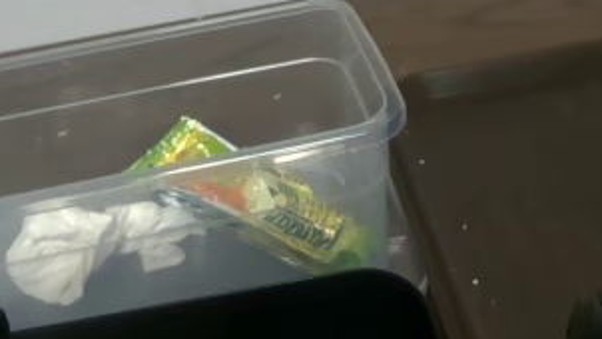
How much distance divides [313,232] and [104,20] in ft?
1.341

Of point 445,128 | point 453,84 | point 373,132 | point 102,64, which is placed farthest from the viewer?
point 453,84

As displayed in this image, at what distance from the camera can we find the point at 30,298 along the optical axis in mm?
268

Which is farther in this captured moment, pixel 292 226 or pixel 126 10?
pixel 126 10

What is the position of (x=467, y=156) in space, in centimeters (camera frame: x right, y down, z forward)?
(9.8, -0.9, 38.6)

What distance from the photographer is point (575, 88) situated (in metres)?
0.424

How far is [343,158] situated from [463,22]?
1.044 feet

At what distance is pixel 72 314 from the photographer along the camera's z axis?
276 mm

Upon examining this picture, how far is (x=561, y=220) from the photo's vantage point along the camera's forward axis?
0.334m

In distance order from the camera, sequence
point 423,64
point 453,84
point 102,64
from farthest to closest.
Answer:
point 423,64, point 453,84, point 102,64

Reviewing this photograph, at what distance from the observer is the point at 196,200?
0.816 ft

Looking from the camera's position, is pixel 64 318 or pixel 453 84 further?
pixel 453 84

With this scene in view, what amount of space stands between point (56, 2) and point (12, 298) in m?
0.394

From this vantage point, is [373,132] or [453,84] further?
[453,84]

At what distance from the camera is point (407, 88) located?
0.445 meters

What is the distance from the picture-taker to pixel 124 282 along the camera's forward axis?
0.885 feet

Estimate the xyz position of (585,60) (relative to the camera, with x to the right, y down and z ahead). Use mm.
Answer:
(194, -75, 440)

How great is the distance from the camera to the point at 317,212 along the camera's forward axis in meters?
0.268

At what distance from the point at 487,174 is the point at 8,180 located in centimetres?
27.4

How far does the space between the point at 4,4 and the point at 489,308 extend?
1.652 feet

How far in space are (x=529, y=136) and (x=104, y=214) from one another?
0.260 meters

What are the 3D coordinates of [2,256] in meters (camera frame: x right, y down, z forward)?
(-0.115, 0.033, 0.252)

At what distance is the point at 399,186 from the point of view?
36.9 cm
